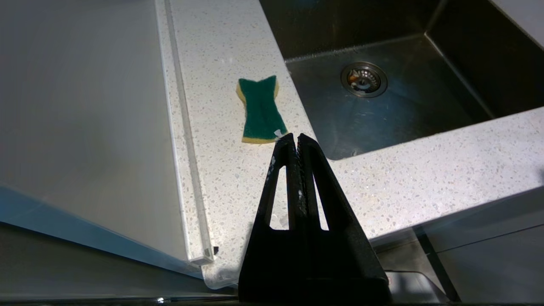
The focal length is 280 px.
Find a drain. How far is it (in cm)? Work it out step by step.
Location: (363, 77)
Edge pixels: (341, 79), (386, 79)
Apparent size = 386 − 341 = 45 px
Physical size ≈ 11.4 cm
Distance = focal length × physical size / apparent size = 280 × 11.4 / 45 = 70.9 cm
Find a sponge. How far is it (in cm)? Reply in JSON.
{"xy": [265, 128], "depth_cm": 34.4}
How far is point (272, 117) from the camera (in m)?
0.35
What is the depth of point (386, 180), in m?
0.32
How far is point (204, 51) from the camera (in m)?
0.40
